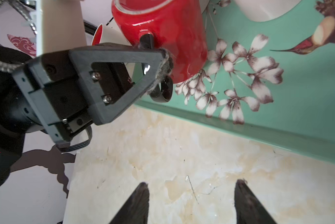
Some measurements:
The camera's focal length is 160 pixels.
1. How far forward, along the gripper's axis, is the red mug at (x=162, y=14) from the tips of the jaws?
Moving straight along its axis, the tool tip reaches the level of the red mug at (x=162, y=14) after 9.5cm.
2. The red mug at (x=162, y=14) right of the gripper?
No.
